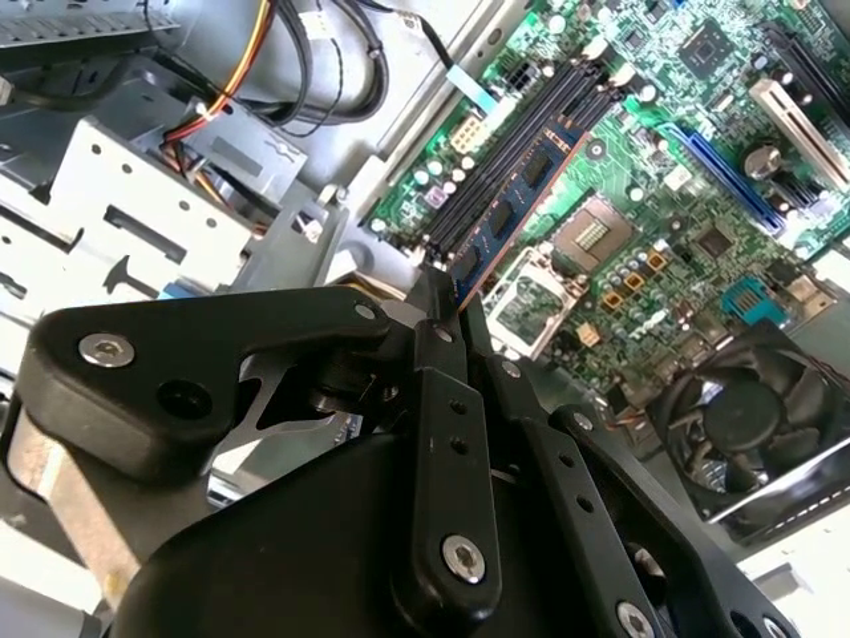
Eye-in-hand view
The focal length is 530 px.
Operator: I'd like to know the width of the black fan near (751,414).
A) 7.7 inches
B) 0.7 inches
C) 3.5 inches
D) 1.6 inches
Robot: C)
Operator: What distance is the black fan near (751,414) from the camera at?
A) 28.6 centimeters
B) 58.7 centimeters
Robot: A)
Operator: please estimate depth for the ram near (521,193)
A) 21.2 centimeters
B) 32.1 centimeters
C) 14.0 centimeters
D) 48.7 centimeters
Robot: C)
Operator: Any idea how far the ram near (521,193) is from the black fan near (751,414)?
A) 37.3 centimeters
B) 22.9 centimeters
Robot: B)
